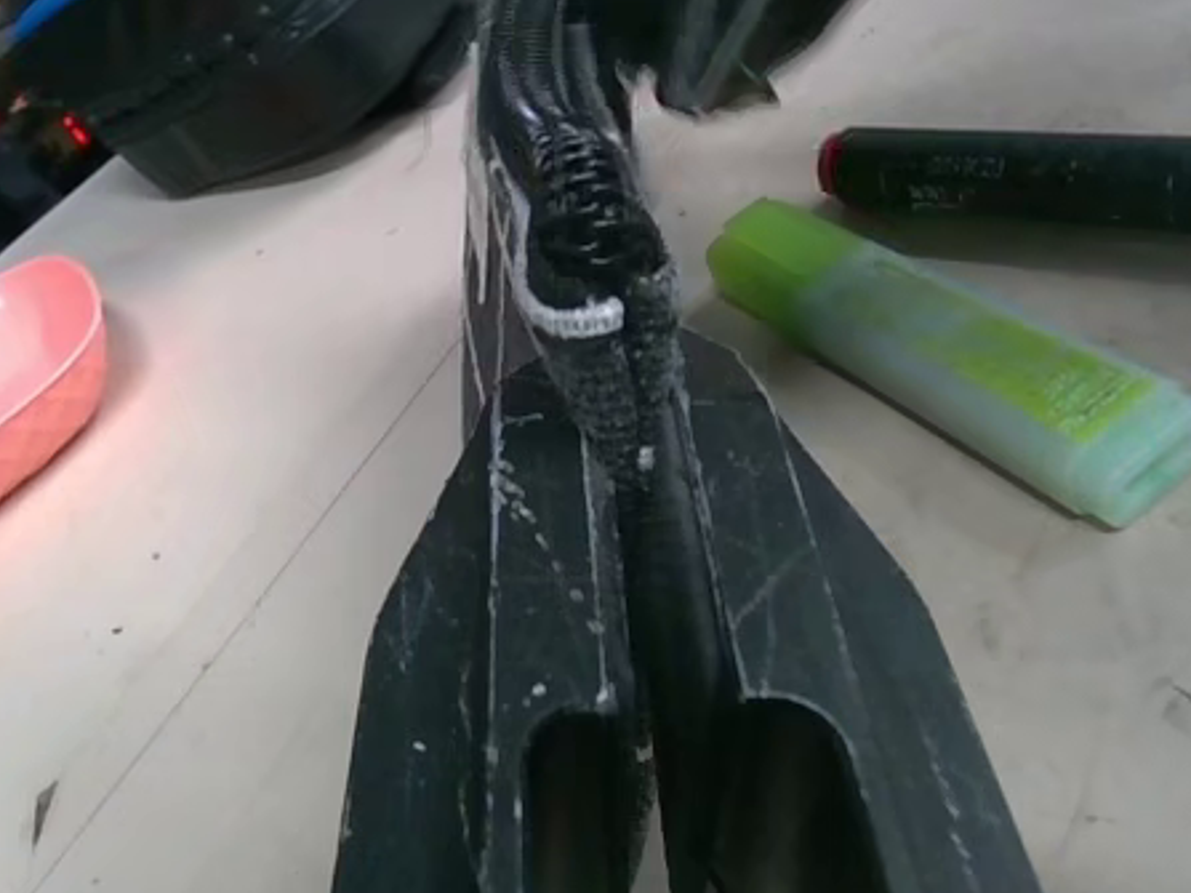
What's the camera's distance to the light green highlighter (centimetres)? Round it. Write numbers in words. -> Sixteen centimetres
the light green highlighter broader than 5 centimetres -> No
